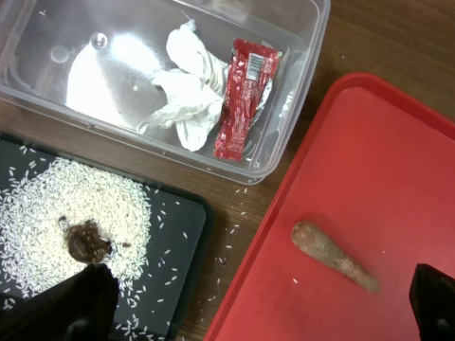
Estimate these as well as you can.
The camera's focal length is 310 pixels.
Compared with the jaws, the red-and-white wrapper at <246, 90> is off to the left.
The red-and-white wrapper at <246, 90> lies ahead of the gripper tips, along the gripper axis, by 271 mm.
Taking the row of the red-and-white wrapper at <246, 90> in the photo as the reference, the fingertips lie below it.
